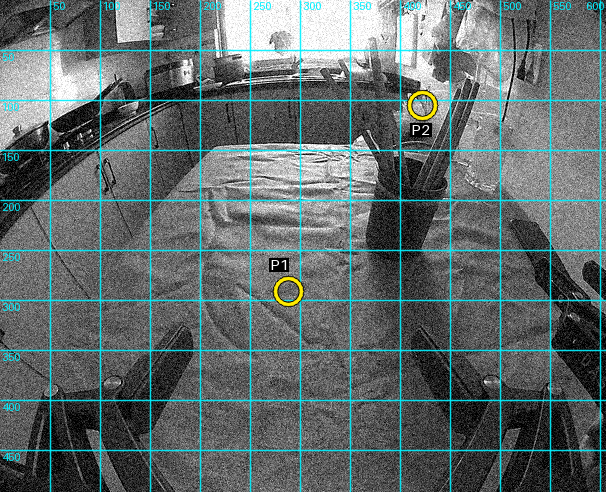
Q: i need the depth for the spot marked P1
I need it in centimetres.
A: 26.7 centimetres
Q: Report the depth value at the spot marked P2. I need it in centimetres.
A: 114.8 centimetres
